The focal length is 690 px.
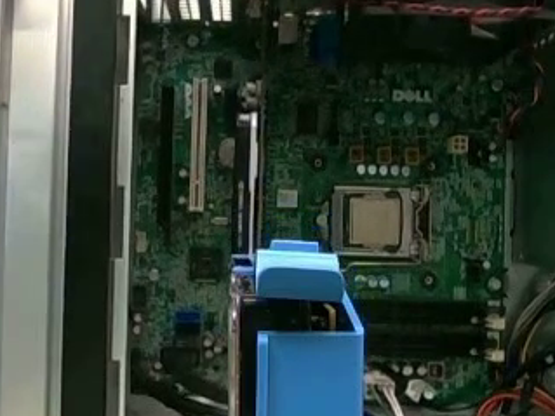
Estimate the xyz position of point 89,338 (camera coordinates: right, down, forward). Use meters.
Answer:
(-0.080, 0.056, 0.289)

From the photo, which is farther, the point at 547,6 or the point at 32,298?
the point at 32,298

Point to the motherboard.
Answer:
(381,185)

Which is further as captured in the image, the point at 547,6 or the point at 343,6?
the point at 343,6

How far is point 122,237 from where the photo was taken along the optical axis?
0.296 m

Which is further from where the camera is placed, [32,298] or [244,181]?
[32,298]

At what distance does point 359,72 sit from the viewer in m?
0.457

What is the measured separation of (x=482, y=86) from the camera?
461mm

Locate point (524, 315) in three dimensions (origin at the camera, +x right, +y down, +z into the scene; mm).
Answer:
(160, 70, 454)

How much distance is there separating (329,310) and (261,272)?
0.015 meters

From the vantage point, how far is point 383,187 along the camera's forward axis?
0.454 metres

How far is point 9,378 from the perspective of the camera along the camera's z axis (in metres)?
0.456

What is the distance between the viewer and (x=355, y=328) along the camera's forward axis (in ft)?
0.409

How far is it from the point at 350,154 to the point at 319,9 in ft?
0.308

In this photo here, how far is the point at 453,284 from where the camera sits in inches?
17.93

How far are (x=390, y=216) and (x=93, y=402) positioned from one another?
235mm

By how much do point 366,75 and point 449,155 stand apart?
0.249 feet

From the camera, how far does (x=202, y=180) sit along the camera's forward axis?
1.430 ft
